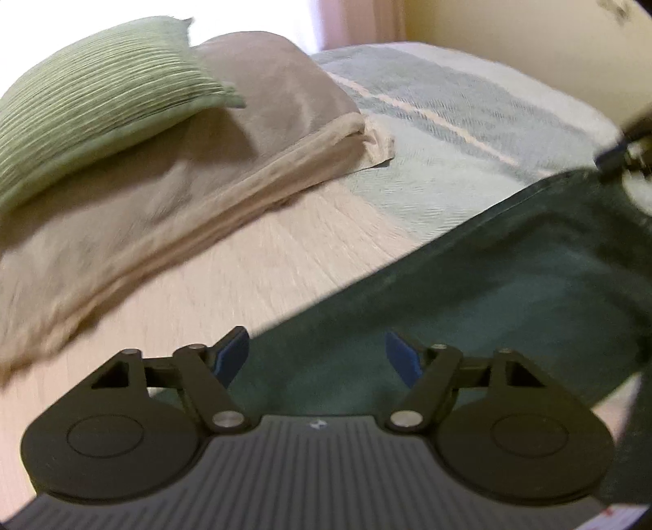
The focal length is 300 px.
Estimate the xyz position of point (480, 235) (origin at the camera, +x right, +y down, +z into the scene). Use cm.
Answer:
(16.6, -3.8, 29.5)

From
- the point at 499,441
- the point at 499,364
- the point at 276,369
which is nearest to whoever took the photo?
the point at 499,441

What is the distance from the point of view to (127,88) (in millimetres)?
235

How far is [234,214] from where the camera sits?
0.351 metres

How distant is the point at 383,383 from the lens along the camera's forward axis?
22.6 cm

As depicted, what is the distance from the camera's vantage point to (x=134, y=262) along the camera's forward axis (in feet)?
1.030

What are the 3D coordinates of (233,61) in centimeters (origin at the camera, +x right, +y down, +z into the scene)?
(-14.2, -32.7, 37.7)

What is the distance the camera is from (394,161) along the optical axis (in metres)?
0.423

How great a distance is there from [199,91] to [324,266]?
24.4 centimetres

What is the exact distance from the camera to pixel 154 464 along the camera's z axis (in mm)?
44

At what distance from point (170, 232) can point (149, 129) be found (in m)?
0.128

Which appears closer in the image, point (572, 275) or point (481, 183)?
point (572, 275)

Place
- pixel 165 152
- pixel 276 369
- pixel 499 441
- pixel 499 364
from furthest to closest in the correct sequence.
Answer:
1. pixel 165 152
2. pixel 276 369
3. pixel 499 364
4. pixel 499 441

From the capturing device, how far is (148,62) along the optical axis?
9.71 inches

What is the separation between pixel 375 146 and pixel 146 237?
1.103 ft

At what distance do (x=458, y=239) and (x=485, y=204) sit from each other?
9.6 cm

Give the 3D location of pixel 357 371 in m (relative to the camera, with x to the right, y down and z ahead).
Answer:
(0.027, 0.080, 0.235)

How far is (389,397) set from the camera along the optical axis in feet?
0.717

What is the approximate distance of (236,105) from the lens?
1.045 feet

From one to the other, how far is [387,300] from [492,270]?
11.8 centimetres

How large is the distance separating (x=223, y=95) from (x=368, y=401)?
0.350 meters

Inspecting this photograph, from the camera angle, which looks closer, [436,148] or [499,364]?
[499,364]

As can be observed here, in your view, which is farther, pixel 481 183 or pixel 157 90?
pixel 481 183
